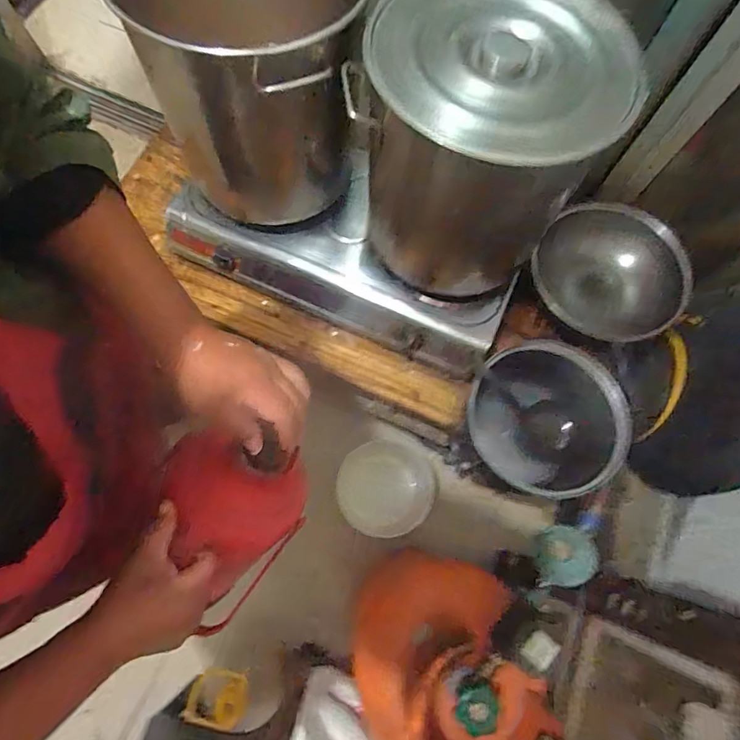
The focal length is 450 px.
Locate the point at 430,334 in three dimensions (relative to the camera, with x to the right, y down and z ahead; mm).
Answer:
(119, -71, 898)

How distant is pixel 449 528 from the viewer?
1.245 metres

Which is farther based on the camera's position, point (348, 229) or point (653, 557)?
point (653, 557)

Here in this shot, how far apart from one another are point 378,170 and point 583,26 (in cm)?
34.9

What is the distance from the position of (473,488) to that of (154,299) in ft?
3.561

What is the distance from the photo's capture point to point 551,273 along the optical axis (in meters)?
1.041

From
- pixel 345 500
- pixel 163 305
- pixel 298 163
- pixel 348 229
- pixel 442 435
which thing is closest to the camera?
pixel 163 305

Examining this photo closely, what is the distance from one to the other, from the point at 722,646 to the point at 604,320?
26.13 inches

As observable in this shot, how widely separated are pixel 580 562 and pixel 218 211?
0.900 metres

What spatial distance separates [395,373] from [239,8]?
2.628 feet

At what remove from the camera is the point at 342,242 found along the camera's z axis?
93.3cm

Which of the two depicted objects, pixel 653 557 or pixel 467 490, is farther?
pixel 467 490

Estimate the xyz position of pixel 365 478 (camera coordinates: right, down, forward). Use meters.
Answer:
(-0.012, 0.290, 1.207)

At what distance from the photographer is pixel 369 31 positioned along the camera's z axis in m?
0.587

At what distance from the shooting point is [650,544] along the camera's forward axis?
1.094 m

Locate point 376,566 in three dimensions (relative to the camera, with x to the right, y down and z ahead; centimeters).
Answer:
(1.5, 48.3, 111.2)

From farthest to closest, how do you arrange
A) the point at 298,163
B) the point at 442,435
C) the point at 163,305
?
the point at 442,435 → the point at 298,163 → the point at 163,305

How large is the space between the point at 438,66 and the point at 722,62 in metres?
0.559

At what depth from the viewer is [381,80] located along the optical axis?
0.575 m

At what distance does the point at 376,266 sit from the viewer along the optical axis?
91.7 centimetres

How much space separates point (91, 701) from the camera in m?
1.062

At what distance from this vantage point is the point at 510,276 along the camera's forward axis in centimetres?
86.5

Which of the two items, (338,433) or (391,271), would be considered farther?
(338,433)
